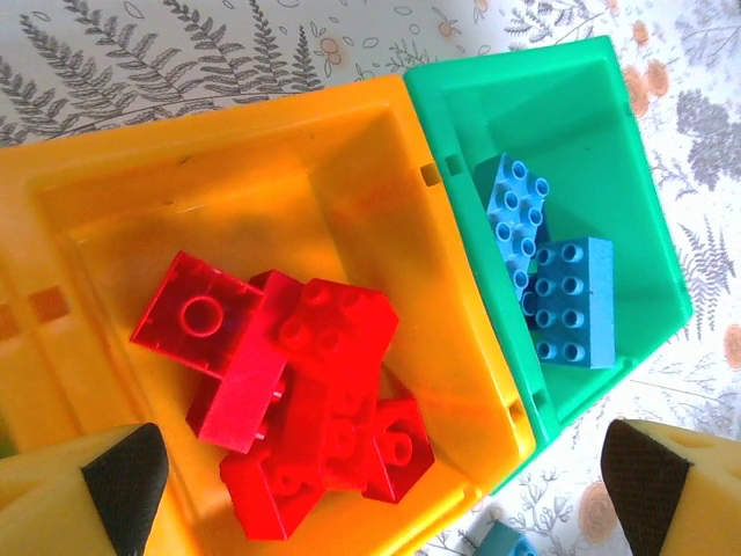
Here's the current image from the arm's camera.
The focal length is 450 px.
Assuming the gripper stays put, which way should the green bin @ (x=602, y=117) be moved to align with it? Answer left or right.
left

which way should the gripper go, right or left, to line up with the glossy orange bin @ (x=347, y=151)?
left

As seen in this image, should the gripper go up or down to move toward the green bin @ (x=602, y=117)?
up

